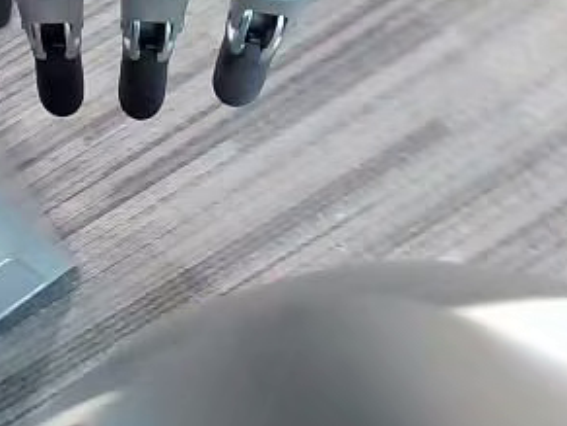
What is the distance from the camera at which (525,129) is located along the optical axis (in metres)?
0.605

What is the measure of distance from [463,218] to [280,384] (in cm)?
44.4

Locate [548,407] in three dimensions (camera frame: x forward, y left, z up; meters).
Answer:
(0.174, -0.067, -0.050)

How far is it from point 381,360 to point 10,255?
37.5 centimetres

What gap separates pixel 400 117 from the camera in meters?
0.609

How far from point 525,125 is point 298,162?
21.0 centimetres

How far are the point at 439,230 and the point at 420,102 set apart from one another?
129 mm

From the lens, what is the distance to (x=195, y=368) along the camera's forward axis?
0.177 meters

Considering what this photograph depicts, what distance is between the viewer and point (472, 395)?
167 mm

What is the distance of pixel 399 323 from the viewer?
18.7cm

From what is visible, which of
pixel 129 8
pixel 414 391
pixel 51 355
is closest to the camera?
pixel 129 8

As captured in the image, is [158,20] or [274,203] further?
[274,203]

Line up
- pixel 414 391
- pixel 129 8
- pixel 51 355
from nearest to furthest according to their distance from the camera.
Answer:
1. pixel 129 8
2. pixel 414 391
3. pixel 51 355

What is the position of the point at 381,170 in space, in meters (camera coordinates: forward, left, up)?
(0.593, -0.090, 0.042)

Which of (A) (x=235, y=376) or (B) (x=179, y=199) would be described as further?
(B) (x=179, y=199)

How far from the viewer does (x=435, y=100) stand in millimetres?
613

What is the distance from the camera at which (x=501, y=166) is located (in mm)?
595

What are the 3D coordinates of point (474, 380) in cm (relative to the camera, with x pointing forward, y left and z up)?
(17.2, -4.9, -4.3)

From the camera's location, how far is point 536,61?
0.625 m

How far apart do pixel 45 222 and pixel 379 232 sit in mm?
330

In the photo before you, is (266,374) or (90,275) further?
(90,275)

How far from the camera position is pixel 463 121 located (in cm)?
60.7

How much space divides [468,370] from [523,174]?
0.456 m
